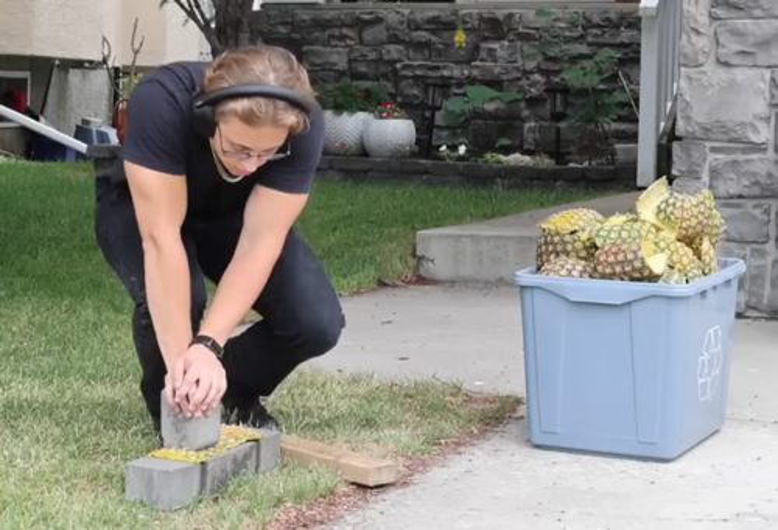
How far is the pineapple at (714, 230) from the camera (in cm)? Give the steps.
Edges: (718, 210), (712, 244)
Real span ≈ 10.2 cm
Span in pixels = √((718 − 712)² + (244 − 210)²) = 35 px
Focal length ≈ 1420 px
Depth = focal length × real span / span in pixels = 1420 × 10.2 / 35 = 413.8 cm
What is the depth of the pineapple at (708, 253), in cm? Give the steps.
Edges: (702, 237), (713, 273)
Real span ≈ 10.9 cm
Span in pixels = √((713 − 702)² + (273 − 237)²) = 38 px
Depth = focal length × real span / span in pixels = 1420 × 10.9 / 38 = 407.3 cm
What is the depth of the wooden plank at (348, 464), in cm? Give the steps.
Edges: (280, 448), (398, 479)
Real span ≈ 31.5 cm
Span in pixels = √((398 − 280)² + (479 − 448)²) = 122 px
Depth = focal length × real span / span in pixels = 1420 × 31.5 / 122 = 366.6 cm
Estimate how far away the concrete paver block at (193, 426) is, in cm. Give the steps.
Edges: (160, 419), (220, 419)
Real span ≈ 14.8 cm
Span in pixels = 220 − 160 = 60 px
Depth = focal length × real span / span in pixels = 1420 × 14.8 / 60 = 350.3 cm
